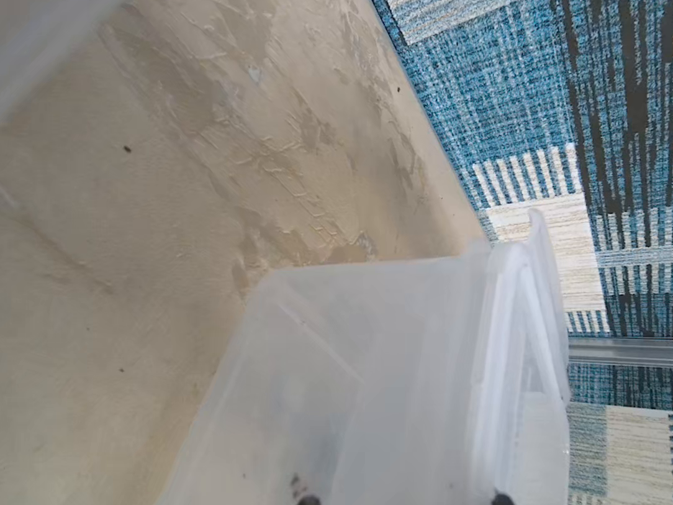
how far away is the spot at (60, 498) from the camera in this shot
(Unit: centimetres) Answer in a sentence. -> From the lens, the spot at (60, 498) is about 13.7 cm away.
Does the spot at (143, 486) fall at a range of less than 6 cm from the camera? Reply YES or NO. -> NO.
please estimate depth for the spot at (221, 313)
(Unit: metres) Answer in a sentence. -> The camera is separated from the spot at (221, 313) by 0.185 m.
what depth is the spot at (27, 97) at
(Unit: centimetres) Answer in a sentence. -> Looking through the camera, the spot at (27, 97) is about 14.2 cm away.
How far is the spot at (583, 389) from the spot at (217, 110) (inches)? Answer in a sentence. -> The real-world distance between the spot at (583, 389) and the spot at (217, 110) is approximately 26.9 in.
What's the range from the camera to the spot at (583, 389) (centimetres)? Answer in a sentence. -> From the lens, the spot at (583, 389) is about 62.3 cm away.
